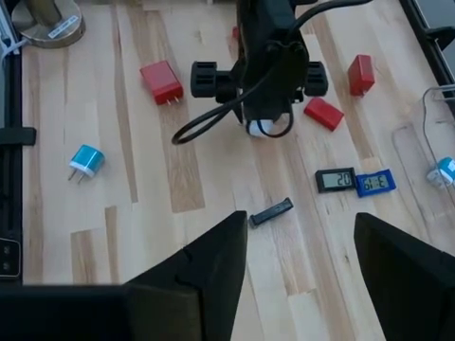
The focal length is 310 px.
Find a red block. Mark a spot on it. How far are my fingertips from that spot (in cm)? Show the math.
Where the fingertips would meet: pixel (303, 224), depth ≈ 10.9 cm
Red block: pixel (164, 84), depth ≈ 47.3 cm
Ahead = object depth - fingertip depth = 47.3 - 10.9 = 36.4 cm
Right of the fingertips ≈ -18.0 cm
Down from the fingertips ≈ -15.4 cm
Total distance = sqrt(ahead^2 + right^2 + down^2) = sqrt(36.4^2 + (-18.0)^2 + (-15.4)^2) = 43.4 cm
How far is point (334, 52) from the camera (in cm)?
59.5
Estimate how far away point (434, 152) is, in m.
0.557
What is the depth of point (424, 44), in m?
0.638
